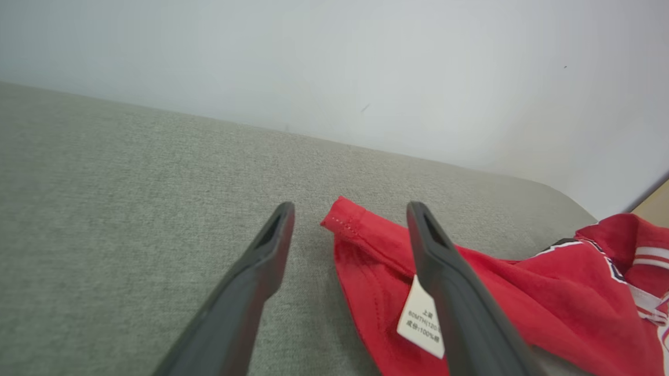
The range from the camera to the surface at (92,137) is 20.0 centimetres.
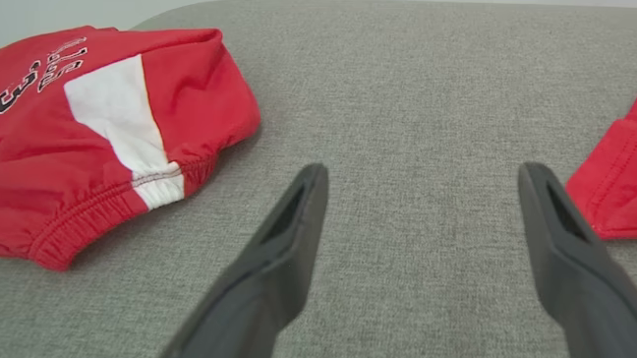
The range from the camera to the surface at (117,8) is 72.4 centimetres.
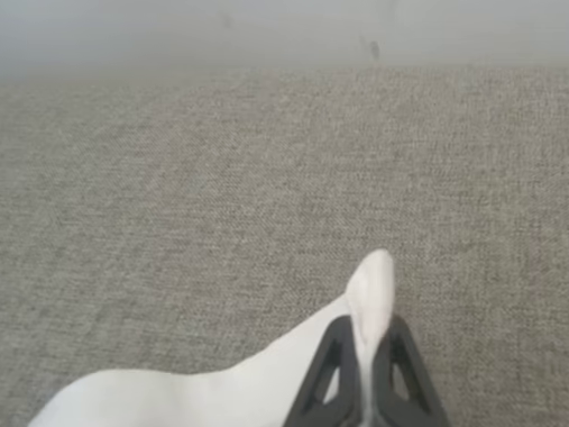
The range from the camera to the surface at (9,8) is 35.3 centimetres.
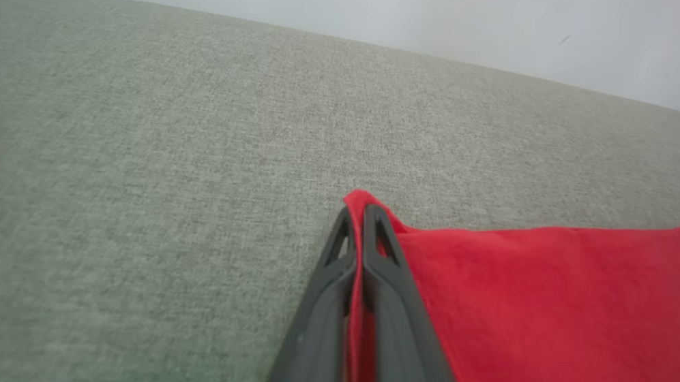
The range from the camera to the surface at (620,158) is 19.1 centimetres.
